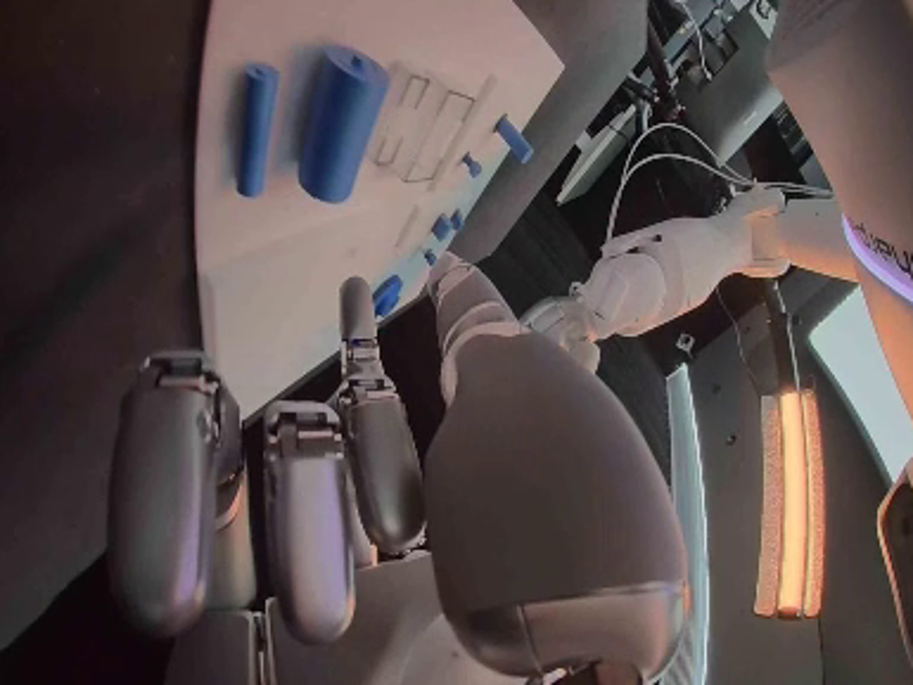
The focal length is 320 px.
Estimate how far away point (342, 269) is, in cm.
29.0
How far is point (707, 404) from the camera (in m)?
2.004
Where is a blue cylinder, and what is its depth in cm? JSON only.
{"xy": [352, 88], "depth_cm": 11.4}
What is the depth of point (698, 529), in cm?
149.6
